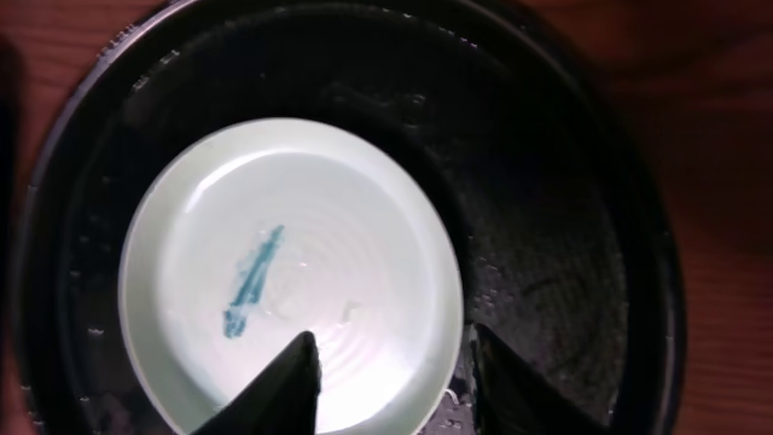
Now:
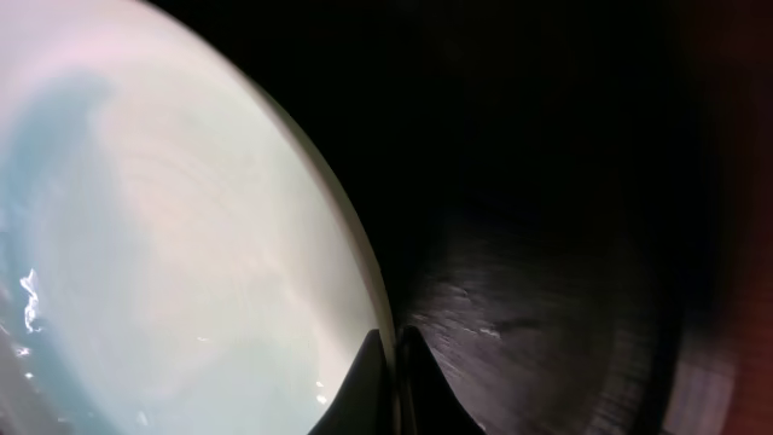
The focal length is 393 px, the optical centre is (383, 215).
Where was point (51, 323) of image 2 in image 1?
[170, 315]
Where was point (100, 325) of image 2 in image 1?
[207, 312]
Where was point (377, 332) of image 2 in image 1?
on the gripper
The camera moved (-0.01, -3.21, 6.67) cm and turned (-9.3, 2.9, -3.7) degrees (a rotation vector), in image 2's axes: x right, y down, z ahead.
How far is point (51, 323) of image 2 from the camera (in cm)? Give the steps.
In image 1: (170, 315)
Lens distortion: small
With the camera's turn undone = (170, 315) rotated by (9.3, -2.9, 3.7) degrees = (145, 237)
Disparity in x = 145 − 51 = 94 px
Pixels from centre = 145 − 383 = -238 px
Depth = (focal length × move right − pixels from centre × move ahead) ÷ disparity = (393 × (-0.01) − (-238) × 6.67) ÷ 94 = (-3.93 − (-1587.46)) ÷ 94 = 1583.53 ÷ 94 = 16.8 cm
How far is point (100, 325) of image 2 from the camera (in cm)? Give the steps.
In image 1: (207, 312)
Lens distortion: small
With the camera's turn undone = (207, 312) rotated by (9.3, -2.9, 3.7) degrees = (183, 236)
Disparity in y = 236 − 325 = -89 px
Pixels from centre = 236 − 215 = 21 px
Depth = (focal length × move down − pixels from centre × move ahead) ÷ disparity = (393 × (-3.21) − 21 × 6.67) ÷ (-89) = (-1261.53 − 140.07) ÷ (-89) = -1401.6 ÷ (-89) = 15.7 cm
